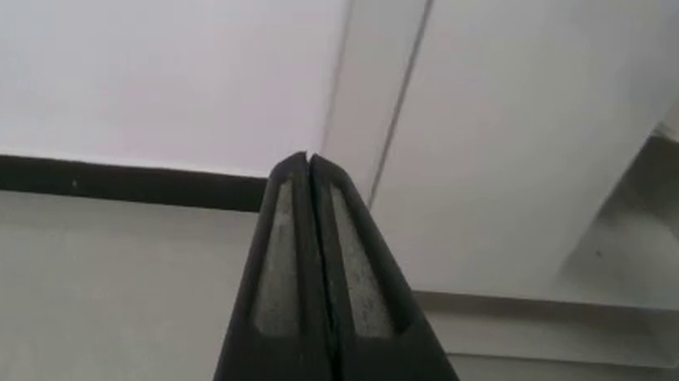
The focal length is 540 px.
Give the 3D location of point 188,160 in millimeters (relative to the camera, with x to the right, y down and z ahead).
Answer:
(-216, -43, 738)

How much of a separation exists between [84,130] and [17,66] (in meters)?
0.115

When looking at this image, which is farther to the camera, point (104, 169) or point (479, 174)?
point (104, 169)

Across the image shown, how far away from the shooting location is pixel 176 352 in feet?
2.010

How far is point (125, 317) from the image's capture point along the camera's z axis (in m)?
0.628

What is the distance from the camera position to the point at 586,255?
696 mm

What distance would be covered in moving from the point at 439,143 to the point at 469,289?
214 mm

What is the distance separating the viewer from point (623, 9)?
1.379ft

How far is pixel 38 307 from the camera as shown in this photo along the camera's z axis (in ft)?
1.997

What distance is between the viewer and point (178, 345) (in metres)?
0.620

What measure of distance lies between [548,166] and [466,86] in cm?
12.6

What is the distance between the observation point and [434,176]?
1.637ft

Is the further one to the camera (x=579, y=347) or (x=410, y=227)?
(x=579, y=347)

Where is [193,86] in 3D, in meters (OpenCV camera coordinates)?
(-0.190, -0.135, 0.673)

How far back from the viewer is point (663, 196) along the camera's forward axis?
763 mm

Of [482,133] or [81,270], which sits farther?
[81,270]

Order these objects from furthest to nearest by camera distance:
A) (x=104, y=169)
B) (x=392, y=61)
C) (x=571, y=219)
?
(x=104, y=169) → (x=571, y=219) → (x=392, y=61)

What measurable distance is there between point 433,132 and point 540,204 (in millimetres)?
147

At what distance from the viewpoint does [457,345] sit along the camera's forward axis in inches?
27.75

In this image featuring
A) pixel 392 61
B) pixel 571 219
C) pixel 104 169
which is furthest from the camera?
pixel 104 169

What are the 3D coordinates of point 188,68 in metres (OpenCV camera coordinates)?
(-0.192, -0.155, 0.657)

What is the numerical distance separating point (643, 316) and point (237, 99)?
2.074 feet

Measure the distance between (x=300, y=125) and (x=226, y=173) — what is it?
13.0cm
